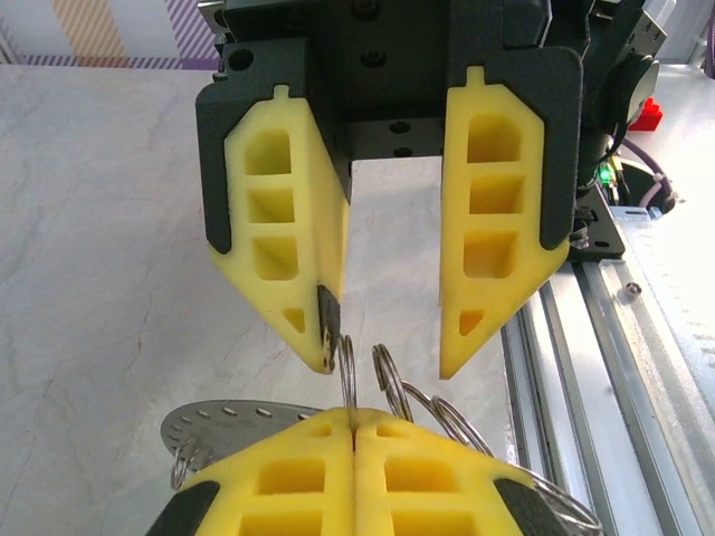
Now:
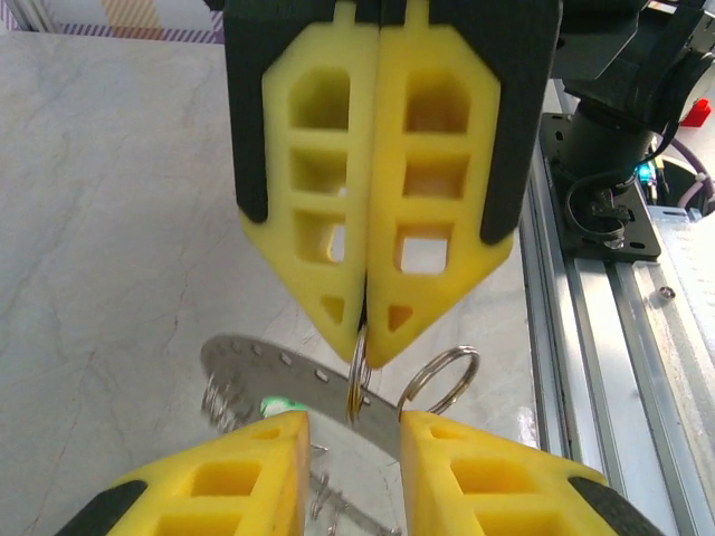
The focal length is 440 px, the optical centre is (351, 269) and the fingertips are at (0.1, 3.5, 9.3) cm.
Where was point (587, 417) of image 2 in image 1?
[562, 416]
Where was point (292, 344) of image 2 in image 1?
[260, 361]
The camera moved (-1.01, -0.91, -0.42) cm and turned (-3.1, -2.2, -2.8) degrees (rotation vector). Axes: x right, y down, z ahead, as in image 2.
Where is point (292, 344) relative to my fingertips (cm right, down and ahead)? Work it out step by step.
In image 1: (260, 361)
Lens distortion: small
Without the rotation = (260, 361) rotated by (3.1, 2.2, 2.8) degrees = (275, 332)
Disparity in x = 275 - 292 = -17 px
Pixels from centre = 275 - 351 = -76 px
Depth = (focal length · move right - pixels from centre · move ahead) / disparity = (440 · (-1.01) - (-76) · (-0.42)) / (-17) = (-444.4 - 31.92) / (-17) = -476.32 / (-17) = 28.0 cm
Right of the camera = (x - centre x) · depth / focal length = (292 - 351) · 28.0 / 440 = -3.8 cm
Down from the camera = (y - centre y) · depth / focal length = (344 - 269) · 28.0 / 440 = 4.8 cm
From the fingertips = (right, down, depth) - fingertips = (-3.8, 4.8, 28.0) - (0.1, 3.5, 9.3) = (-3.9, 1.3, 18.7) cm
If I closed now, would that point be between the fingertips? no
